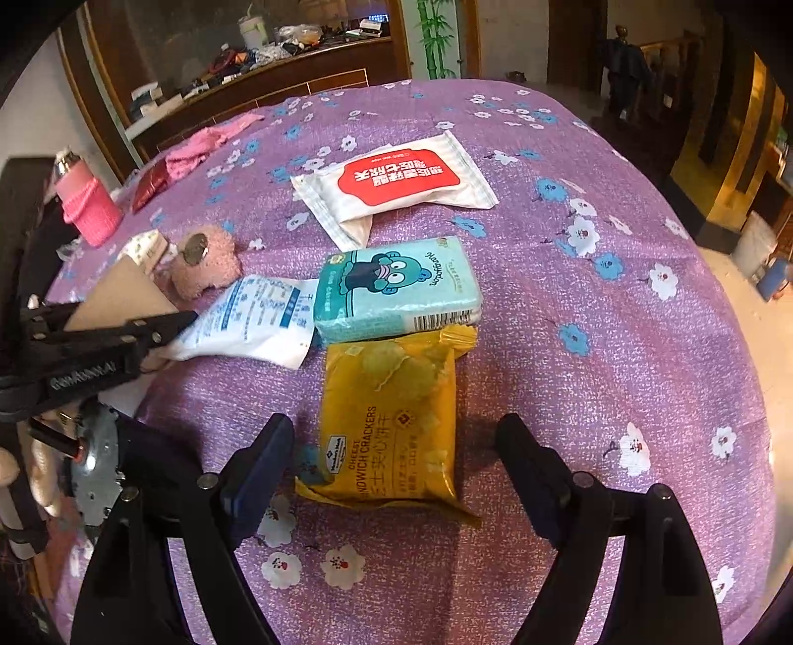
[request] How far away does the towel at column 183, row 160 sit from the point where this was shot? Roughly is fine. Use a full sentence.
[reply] The towel at column 183, row 160 is at a depth of 0.33 meters.
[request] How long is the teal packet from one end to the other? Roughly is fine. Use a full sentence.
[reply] The physical length of the teal packet comes to roughly 0.07 meters.
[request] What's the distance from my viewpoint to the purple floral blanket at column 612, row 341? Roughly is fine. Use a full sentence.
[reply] In camera coordinates, the purple floral blanket has a depth of 0.13 meters.
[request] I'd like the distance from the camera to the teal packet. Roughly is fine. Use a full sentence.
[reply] The camera depth at the teal packet is 0.13 meters.
